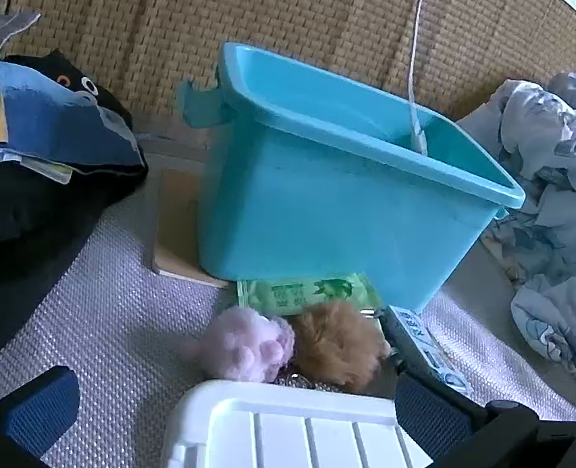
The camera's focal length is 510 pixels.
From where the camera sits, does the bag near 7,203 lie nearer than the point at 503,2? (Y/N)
Y

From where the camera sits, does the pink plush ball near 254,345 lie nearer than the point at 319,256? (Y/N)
Y

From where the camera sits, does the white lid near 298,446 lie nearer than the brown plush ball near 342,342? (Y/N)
Y

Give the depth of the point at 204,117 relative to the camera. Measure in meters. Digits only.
0.352

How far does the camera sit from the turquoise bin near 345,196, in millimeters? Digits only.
360

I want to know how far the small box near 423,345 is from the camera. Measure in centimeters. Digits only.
36.1

